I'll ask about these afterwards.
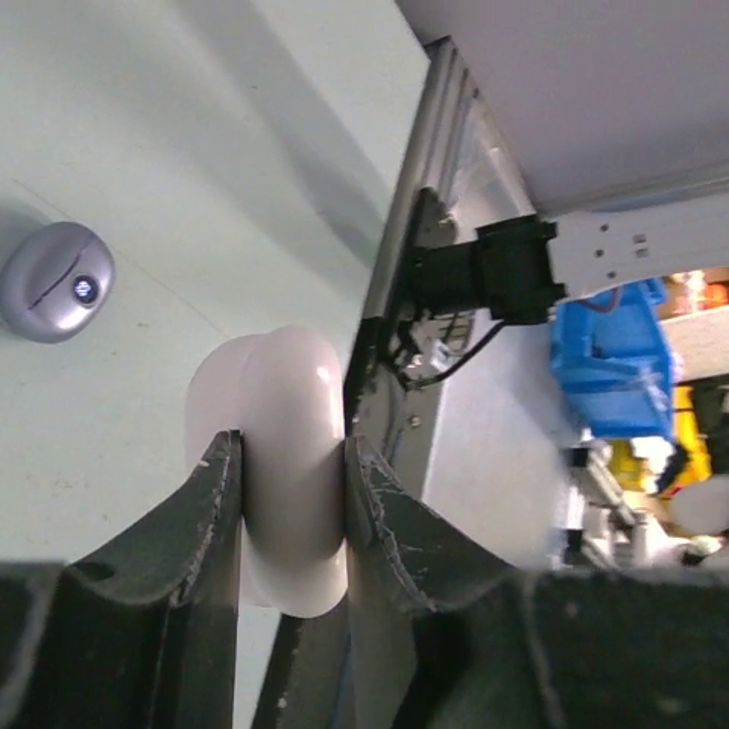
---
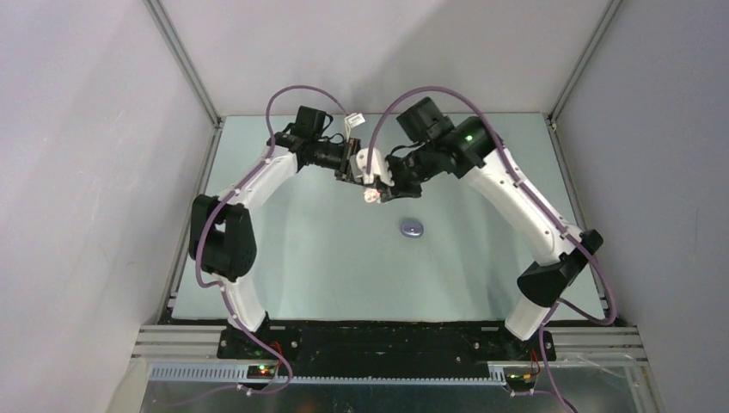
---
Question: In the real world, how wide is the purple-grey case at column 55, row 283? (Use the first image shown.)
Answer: 4.7 cm.

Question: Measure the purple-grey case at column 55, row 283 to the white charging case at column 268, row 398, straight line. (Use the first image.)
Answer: 20.7 cm.

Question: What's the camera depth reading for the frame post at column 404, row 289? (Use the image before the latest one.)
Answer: 59.0 cm.

